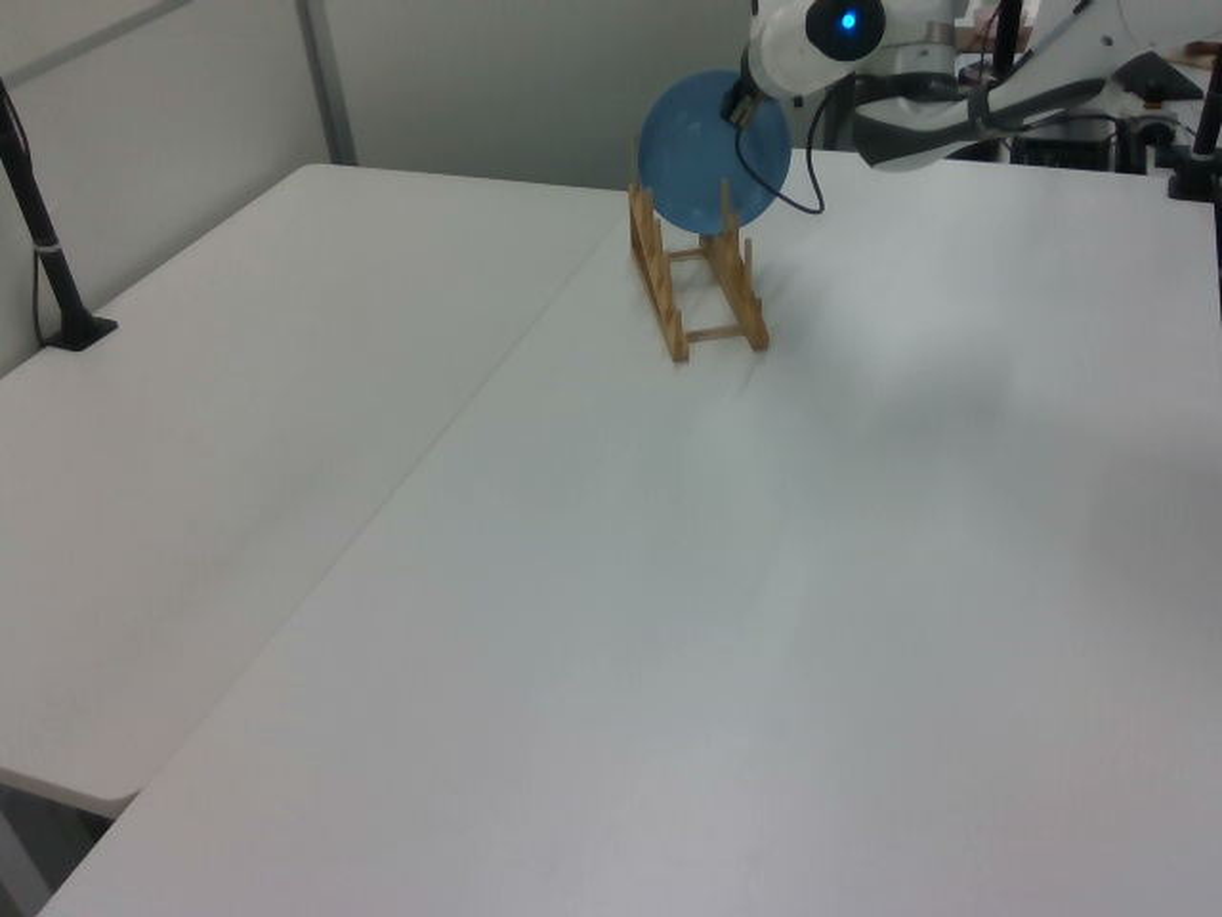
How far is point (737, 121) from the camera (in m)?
1.324
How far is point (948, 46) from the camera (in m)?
1.130
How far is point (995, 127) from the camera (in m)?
1.066
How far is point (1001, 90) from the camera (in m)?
1.041
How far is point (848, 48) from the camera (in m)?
1.071
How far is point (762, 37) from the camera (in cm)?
118.5
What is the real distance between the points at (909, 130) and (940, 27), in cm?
10.1
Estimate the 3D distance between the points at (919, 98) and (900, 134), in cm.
3.8
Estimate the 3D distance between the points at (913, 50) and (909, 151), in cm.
9.4
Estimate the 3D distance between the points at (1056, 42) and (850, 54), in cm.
18.2
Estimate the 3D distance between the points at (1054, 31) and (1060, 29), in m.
0.006
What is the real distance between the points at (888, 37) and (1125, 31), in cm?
21.9
